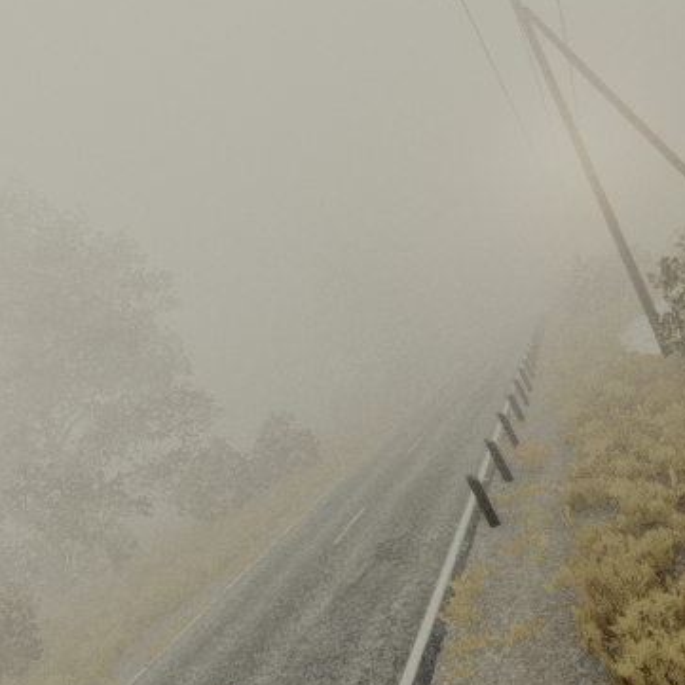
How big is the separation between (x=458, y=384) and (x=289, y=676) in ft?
92.6

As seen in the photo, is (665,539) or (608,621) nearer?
(608,621)

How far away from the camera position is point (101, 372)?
26885mm

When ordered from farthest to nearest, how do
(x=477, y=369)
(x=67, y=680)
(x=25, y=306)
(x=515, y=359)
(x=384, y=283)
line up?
1. (x=384, y=283)
2. (x=477, y=369)
3. (x=515, y=359)
4. (x=25, y=306)
5. (x=67, y=680)

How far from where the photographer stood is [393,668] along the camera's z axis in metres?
7.55

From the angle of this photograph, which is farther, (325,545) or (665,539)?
(325,545)

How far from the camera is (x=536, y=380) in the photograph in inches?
963

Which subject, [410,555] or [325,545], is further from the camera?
[325,545]

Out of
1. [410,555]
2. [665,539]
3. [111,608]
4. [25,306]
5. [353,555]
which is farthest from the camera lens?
[25,306]

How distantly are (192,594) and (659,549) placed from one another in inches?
583

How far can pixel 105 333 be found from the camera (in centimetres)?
2445

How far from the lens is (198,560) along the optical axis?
22025mm

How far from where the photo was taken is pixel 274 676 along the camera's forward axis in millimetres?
8937

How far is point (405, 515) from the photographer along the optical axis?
45.5ft

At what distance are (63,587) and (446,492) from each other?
25.7m

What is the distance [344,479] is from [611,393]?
38.1 feet

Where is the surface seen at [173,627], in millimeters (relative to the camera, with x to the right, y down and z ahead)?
(-4115, 7100, 15488)

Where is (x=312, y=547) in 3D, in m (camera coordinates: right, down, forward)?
(-0.69, 5.13, 15.22)

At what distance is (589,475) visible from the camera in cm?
1069

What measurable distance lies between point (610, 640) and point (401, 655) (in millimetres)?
2771

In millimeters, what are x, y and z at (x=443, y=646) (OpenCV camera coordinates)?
(1326, 3925, 7726)

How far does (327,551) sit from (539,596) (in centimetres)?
713
